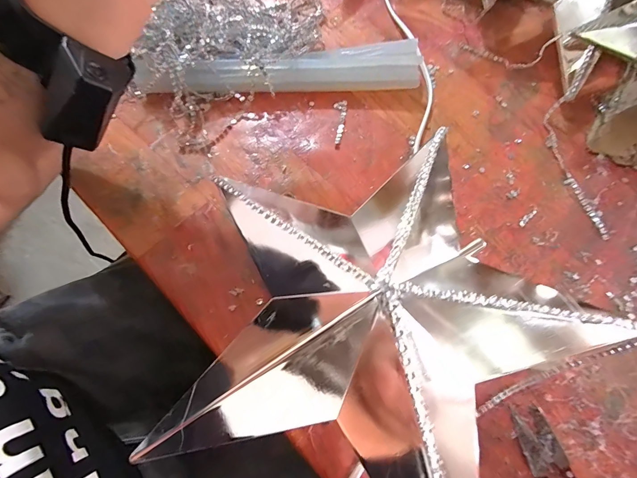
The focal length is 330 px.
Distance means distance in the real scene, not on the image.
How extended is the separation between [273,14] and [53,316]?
403 millimetres

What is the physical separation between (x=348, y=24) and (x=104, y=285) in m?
0.394

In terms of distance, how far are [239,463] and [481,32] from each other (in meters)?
0.505

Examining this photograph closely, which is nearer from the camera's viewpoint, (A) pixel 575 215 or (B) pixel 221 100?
(A) pixel 575 215

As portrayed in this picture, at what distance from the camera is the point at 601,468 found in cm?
21.0

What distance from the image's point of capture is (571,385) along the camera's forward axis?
0.227 meters

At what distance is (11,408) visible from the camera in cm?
17.4

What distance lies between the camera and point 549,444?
21.3 cm

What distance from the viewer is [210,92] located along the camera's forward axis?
1.058 ft

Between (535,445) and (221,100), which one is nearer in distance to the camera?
(535,445)

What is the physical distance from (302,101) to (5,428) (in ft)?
1.029

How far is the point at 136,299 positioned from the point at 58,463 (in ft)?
0.628

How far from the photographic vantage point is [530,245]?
0.266m

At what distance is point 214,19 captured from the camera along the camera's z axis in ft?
0.992

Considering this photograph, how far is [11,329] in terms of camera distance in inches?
14.34

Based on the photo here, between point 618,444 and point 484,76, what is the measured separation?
0.329 metres

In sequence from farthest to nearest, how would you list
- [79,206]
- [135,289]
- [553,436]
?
[79,206]
[135,289]
[553,436]

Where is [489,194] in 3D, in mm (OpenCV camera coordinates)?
(151, -39, 285)

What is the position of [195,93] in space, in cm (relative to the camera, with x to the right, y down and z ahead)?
(-11.9, -14.1, 32.0)

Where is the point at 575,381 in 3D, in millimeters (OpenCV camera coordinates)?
(185, 102, 228)

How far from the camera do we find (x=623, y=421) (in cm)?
21.8

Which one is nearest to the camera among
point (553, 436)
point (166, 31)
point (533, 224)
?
point (553, 436)

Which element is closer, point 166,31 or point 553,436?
point 553,436
